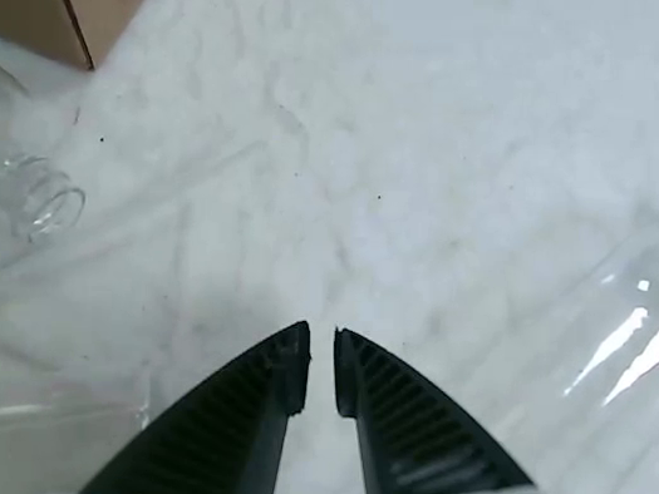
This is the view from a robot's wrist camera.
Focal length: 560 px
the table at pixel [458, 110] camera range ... 7 inches.
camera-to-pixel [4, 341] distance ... 6 inches.
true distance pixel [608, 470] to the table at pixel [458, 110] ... 5 inches.
